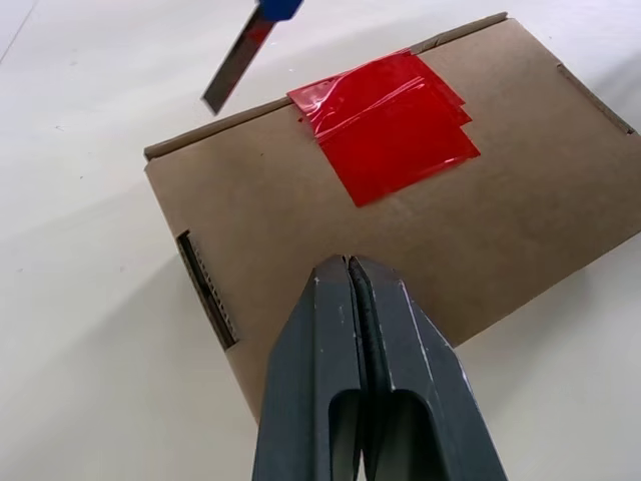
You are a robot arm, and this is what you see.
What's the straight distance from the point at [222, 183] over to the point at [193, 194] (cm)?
0.9 centimeters
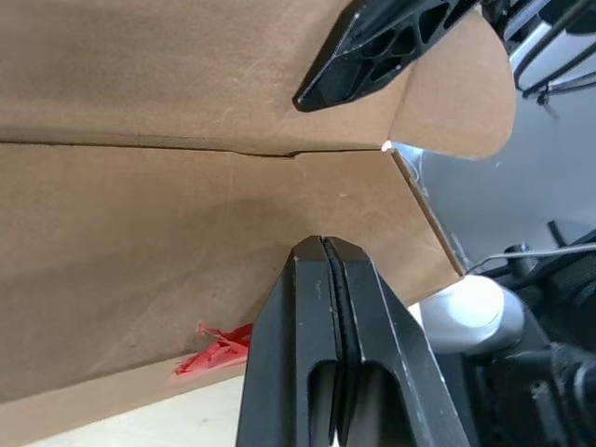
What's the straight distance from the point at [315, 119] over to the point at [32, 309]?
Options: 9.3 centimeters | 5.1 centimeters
9.3 centimeters
